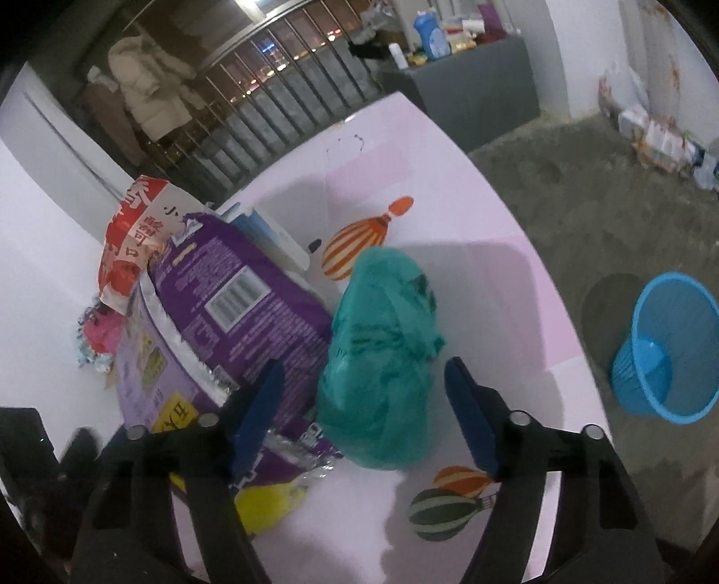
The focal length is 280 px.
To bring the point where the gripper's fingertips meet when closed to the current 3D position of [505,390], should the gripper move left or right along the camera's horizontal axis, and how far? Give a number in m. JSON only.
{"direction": "right", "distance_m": 0.072}

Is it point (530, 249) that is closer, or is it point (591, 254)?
point (530, 249)

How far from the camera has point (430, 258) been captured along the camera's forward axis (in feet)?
0.63

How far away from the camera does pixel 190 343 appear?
0.14m

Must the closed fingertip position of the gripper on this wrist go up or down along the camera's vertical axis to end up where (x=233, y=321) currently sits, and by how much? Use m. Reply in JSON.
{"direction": "up", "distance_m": 0.022}

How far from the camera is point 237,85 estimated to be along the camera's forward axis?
1.46 metres

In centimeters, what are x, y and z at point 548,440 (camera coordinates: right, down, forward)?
(5.3, 4.3, 6.0)

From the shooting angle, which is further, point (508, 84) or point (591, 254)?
point (508, 84)

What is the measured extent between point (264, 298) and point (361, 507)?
0.454 feet

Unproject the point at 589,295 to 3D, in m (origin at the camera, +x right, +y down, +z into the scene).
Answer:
(0.520, -0.002, 0.494)

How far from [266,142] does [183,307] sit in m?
2.29

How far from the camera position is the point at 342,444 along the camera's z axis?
0.11 metres

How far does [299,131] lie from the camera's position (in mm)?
1917

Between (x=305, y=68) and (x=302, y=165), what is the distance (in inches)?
75.85

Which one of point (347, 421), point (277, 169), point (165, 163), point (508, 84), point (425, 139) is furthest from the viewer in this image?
point (165, 163)

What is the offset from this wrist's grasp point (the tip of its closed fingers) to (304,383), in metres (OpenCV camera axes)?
(-0.036, 0.012, 0.016)

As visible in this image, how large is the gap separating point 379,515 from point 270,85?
236.7 cm

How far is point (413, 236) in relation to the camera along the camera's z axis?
0.691ft

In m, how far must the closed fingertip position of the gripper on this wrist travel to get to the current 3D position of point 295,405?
0.05

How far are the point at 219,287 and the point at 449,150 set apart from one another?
0.799ft

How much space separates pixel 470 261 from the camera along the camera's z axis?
0.18 metres

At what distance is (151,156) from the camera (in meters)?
1.30

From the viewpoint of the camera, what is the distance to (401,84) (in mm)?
758

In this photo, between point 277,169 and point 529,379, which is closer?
point 529,379

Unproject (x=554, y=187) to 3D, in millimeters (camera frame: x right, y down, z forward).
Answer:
(577, -337, 665)

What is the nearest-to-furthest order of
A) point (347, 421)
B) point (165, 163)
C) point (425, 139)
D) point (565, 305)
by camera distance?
point (347, 421) < point (425, 139) < point (565, 305) < point (165, 163)

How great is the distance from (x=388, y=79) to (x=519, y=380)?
1.11 metres
